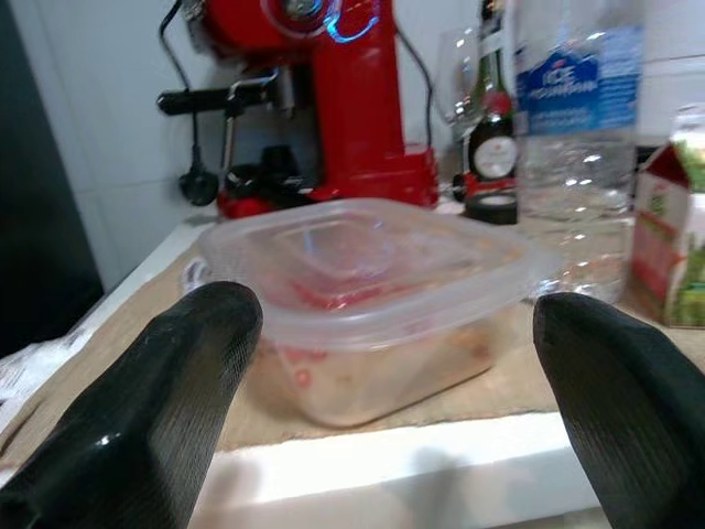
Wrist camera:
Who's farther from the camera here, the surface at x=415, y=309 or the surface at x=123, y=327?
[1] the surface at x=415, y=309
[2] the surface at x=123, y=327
[2]
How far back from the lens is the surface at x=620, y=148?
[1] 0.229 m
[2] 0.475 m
[1]
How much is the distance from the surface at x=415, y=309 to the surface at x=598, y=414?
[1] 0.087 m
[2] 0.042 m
[1]
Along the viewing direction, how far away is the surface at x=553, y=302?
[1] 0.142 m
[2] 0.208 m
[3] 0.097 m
[3]
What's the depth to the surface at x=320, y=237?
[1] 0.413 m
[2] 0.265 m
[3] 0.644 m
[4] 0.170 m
[2]
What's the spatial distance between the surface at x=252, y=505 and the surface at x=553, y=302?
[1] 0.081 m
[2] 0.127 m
[2]
